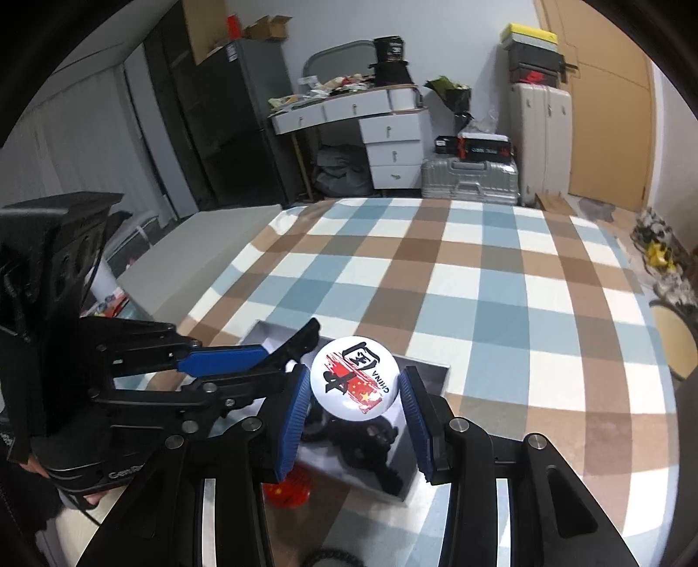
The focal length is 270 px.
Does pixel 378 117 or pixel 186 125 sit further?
pixel 186 125

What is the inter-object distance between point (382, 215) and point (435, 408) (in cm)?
45.7

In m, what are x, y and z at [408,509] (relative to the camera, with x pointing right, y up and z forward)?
(0.038, -0.153, 0.154)

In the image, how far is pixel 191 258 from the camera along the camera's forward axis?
17.73 inches

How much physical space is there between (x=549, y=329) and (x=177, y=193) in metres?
3.222

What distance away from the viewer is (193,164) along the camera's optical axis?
1.940m

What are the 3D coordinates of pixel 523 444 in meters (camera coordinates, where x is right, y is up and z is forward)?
(0.052, -0.044, 0.064)

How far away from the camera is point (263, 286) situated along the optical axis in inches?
15.80

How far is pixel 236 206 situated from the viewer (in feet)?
6.899

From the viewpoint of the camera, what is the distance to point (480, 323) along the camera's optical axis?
0.878 ft

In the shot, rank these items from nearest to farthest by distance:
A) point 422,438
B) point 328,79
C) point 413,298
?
1. point 422,438
2. point 413,298
3. point 328,79

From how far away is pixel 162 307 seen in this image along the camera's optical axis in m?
0.356

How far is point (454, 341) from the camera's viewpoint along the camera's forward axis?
260 mm

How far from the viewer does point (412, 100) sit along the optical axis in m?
1.123

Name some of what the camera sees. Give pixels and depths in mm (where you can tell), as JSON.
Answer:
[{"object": "grey lid", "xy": [196, 257], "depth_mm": 444}, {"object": "black coil hair tie", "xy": [333, 554]}, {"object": "round white badge", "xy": [354, 380], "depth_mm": 118}, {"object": "red badge", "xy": [290, 486], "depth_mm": 176}]

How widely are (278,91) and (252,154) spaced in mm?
530

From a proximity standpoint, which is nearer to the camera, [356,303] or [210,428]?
[210,428]

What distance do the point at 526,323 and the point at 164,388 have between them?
17.88 inches
